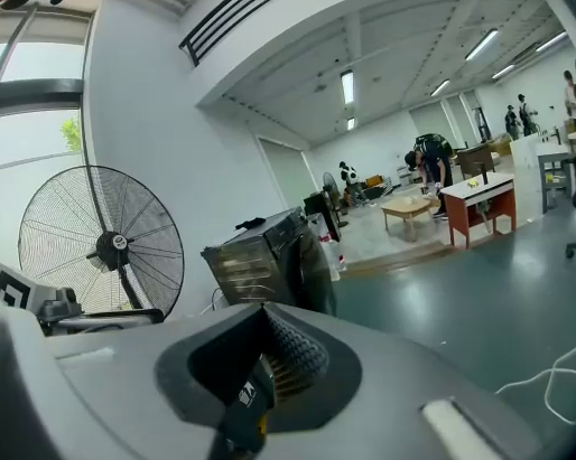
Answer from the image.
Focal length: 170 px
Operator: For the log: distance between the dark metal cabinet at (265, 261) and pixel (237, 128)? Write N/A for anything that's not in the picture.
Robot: 232 cm
